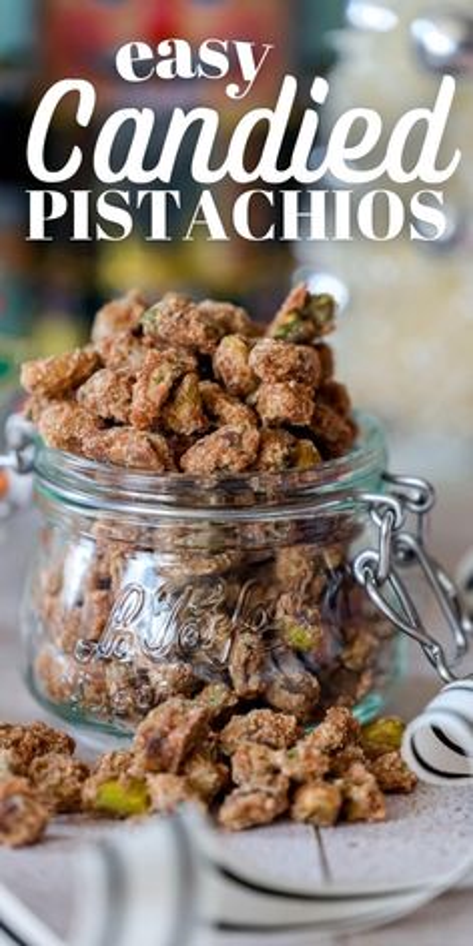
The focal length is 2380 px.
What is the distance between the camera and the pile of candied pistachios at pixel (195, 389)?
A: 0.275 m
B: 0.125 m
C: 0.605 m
C
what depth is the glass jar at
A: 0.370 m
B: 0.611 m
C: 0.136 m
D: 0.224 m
B
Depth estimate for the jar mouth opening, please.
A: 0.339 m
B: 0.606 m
B
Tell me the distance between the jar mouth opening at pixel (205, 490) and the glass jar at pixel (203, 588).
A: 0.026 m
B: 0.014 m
A
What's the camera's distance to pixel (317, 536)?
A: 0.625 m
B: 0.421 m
A
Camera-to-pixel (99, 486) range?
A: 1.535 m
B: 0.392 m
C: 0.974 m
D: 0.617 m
D
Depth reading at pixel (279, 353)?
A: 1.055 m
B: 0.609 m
B
